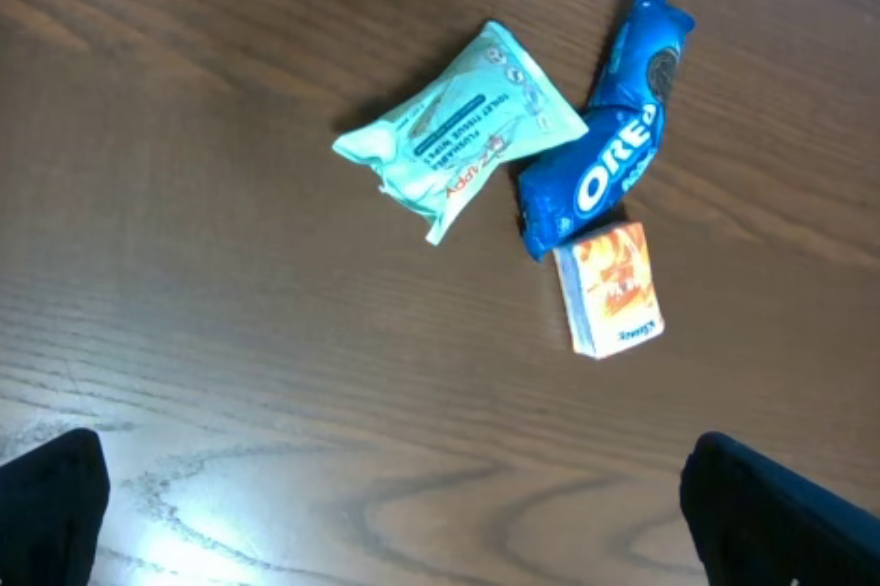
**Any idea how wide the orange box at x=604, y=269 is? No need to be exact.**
The breadth of the orange box at x=604, y=269 is about 5 cm.

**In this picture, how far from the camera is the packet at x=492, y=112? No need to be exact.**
Looking through the camera, the packet at x=492, y=112 is about 32 cm away.

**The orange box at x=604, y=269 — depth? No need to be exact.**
The z-distance from the camera to the orange box at x=604, y=269 is 36 cm.

